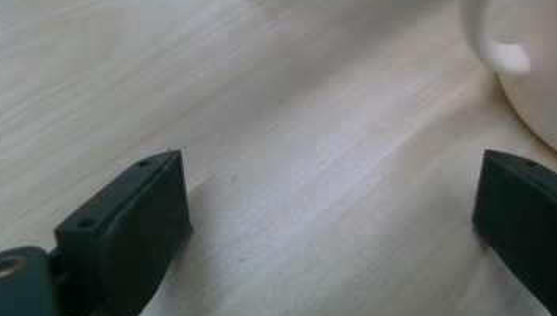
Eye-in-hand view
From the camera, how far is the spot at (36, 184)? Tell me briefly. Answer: From where the picture was taken, the spot at (36, 184) is about 4.3 inches away.
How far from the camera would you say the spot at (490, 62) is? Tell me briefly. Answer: The distance between the lens and the spot at (490, 62) is 3.7 inches.
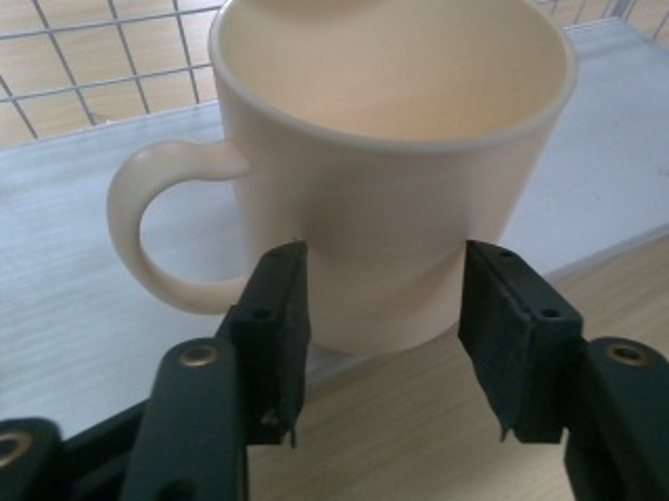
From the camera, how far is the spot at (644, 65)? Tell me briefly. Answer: From where the picture was taken, the spot at (644, 65) is about 10.8 inches away.
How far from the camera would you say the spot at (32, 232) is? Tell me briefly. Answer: The distance between the lens and the spot at (32, 232) is 7.0 inches.
